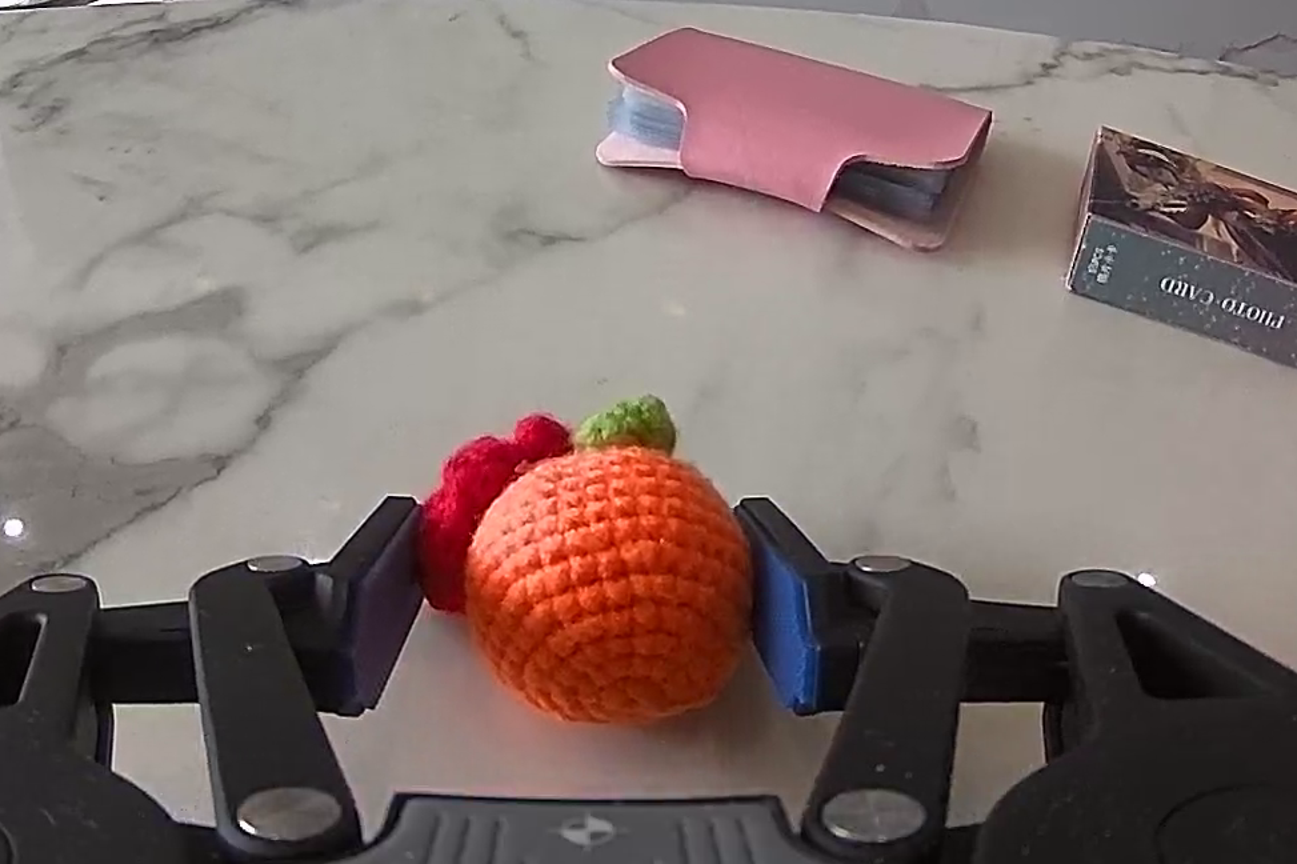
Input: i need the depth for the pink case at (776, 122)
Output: Around 252 millimeters
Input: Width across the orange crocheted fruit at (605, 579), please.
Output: Around 36 millimeters
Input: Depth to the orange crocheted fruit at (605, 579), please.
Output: Around 115 millimeters
